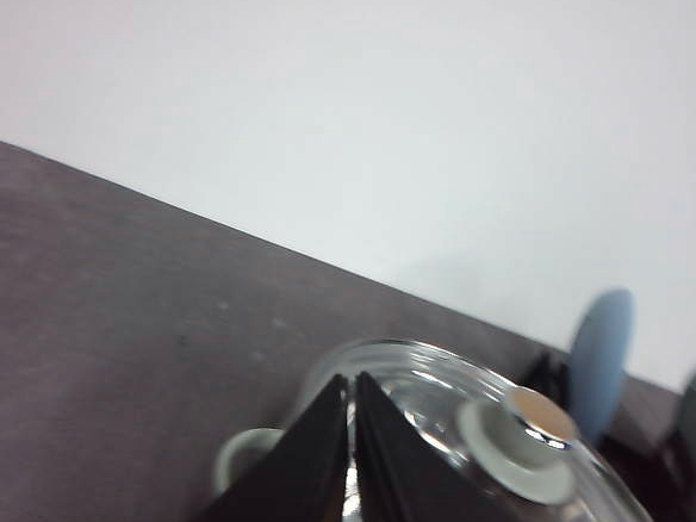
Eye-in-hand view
Let me know the depth of pixel 54,144. Answer: 72.4 centimeters
I'm trying to tell which is farther from the camera, pixel 414,484 or pixel 193,260. Answer: pixel 193,260
Give me the depth of pixel 125,206. Answer: 72.0 centimeters
